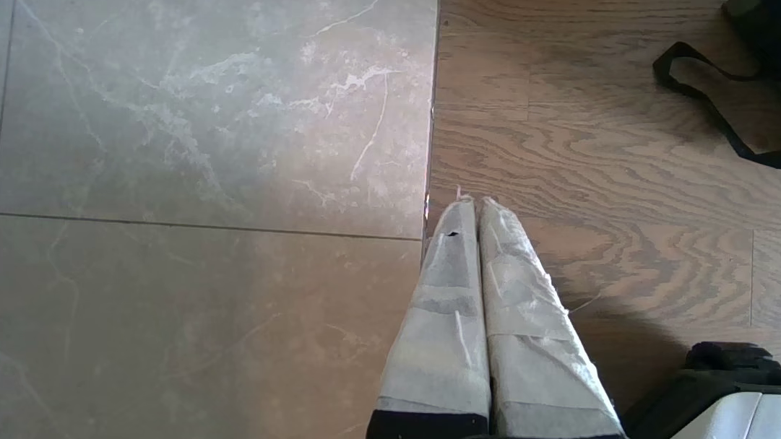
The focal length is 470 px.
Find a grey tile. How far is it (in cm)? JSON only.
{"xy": [219, 92], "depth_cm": 64.7}
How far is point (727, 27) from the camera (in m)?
0.636
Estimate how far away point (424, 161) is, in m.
0.637
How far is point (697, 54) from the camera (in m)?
0.630
